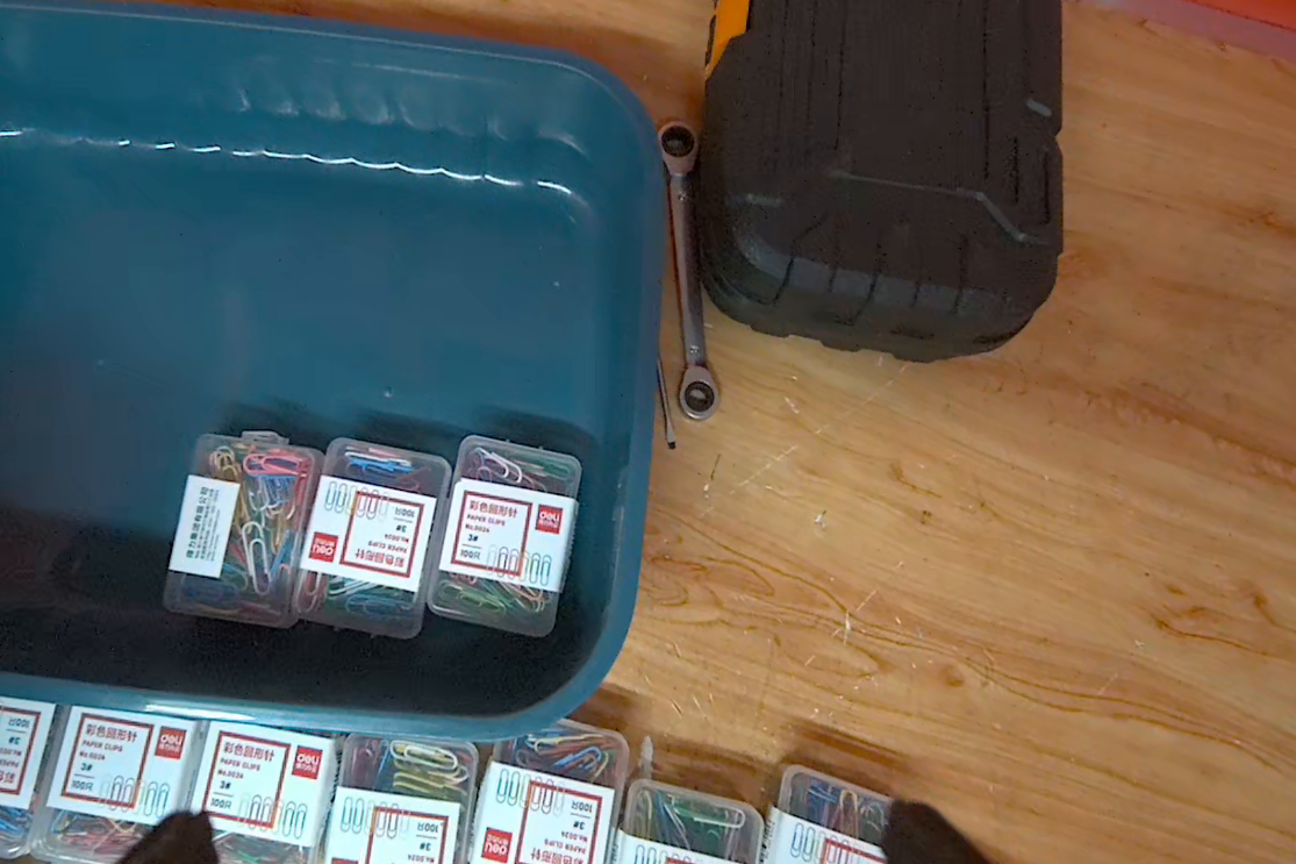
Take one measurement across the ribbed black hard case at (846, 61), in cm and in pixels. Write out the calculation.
True size: about 14.4 cm
Endpoints: (713, 50), (1060, 79)
Size in pixels = sqrt((1060 - 713)^2 + (79 - 50)^2) = 348 px
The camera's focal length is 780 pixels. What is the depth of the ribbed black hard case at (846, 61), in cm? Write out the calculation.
Distance = focal length * true size / size in pixels = 780 * 14.4 / 348 = 32.3 cm
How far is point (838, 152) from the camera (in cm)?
31.4
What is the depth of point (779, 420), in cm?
35.8
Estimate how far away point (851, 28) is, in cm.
32.8
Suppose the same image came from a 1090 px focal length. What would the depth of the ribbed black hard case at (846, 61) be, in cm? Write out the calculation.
Distance = focal length * true size / size in pixels = 1090 * 14.4 / 348 = 45.1 cm
